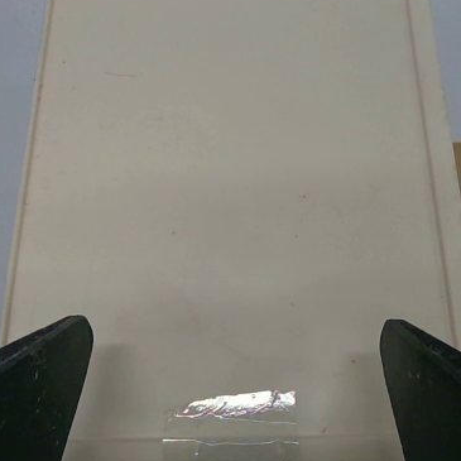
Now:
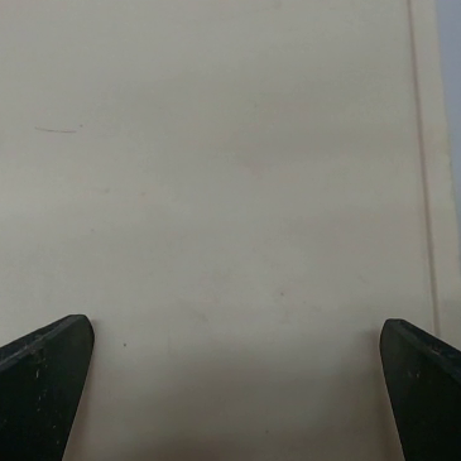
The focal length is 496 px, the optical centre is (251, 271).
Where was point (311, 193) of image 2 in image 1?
[316, 117]
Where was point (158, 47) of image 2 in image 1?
[199, 10]
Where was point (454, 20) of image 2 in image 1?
out of view
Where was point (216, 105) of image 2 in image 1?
[242, 51]
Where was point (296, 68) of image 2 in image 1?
[309, 28]
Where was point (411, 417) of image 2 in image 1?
on the gripper
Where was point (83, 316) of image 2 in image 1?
on the gripper
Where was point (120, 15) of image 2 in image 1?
out of view
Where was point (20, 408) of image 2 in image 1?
on the gripper
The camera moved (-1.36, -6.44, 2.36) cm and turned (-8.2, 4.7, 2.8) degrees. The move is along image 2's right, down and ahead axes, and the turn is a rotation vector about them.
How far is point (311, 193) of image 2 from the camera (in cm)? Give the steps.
Match in image 1: (316, 117)
Lens distortion: small
Corrected for the turn = (316, 117) rotated by (8.2, -4.7, -2.8) degrees = (268, 34)
Parallax in y = 34 - 193 = -159 px
Pixels from centre = 34 - 271 = -237 px
Depth = (focal length * move down - pixels from centre * move ahead) / parallax = (496 * (-6.44) - (-237) * 2.36) / (-159) = (-3194.24 - (-559.32)) / (-159) = -2634.92 / (-159) = 16.6 cm
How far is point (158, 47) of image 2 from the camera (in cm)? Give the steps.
Match in image 1: (199, 10)
Lens distortion: small
Corrected for the turn = (199, 10) rotated by (8.2, -4.7, -2.8) degrees = (134, -89)
Parallax in y = -89 - 47 = -136 px
Pixels from centre = -89 - 271 = -360 px
Depth = (focal length * move down - pixels from centre * move ahead) / parallax = (496 * (-6.44) - (-360) * 2.36) / (-136) = (-3194.24 - (-849.6)) / (-136) = -2344.64 / (-136) = 17.2 cm
